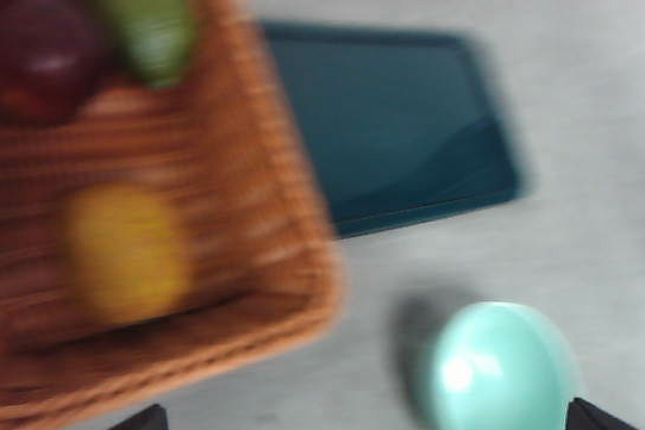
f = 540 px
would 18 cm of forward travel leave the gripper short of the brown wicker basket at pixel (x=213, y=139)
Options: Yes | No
Yes

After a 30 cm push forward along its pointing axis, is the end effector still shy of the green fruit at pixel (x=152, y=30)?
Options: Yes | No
No

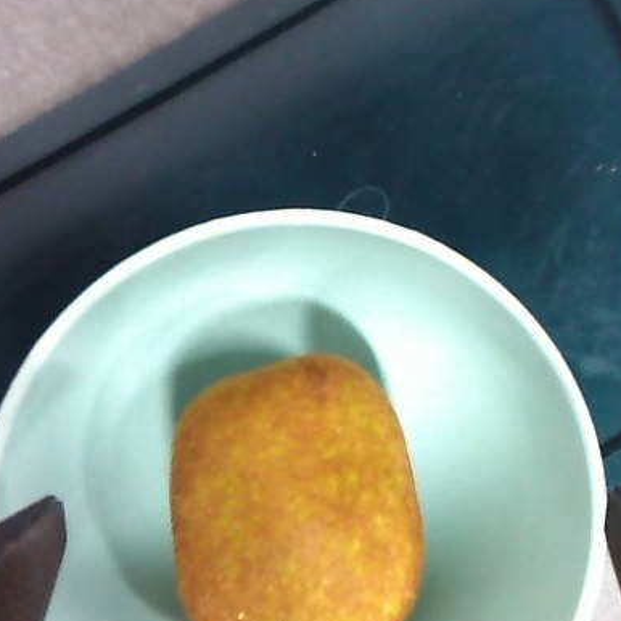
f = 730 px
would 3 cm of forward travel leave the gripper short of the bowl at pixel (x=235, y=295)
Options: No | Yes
Yes

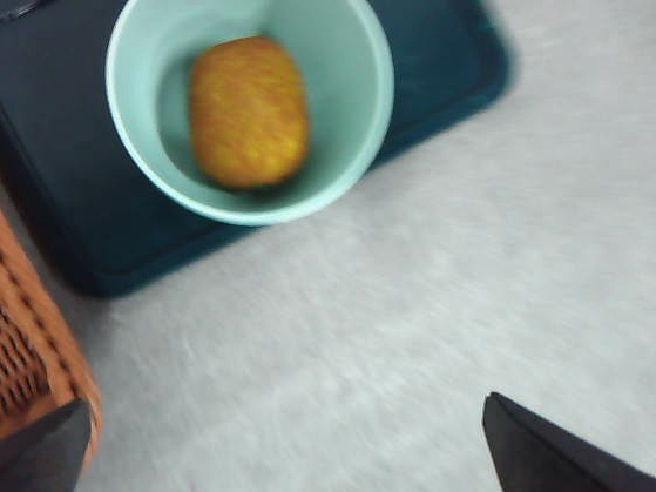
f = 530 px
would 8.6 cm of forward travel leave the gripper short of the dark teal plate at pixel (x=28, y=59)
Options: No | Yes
Yes

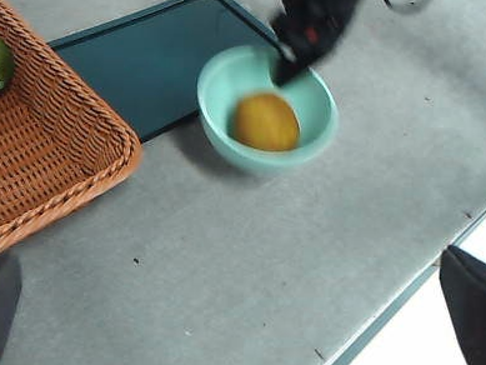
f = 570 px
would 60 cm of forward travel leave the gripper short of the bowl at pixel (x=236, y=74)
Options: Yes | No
No

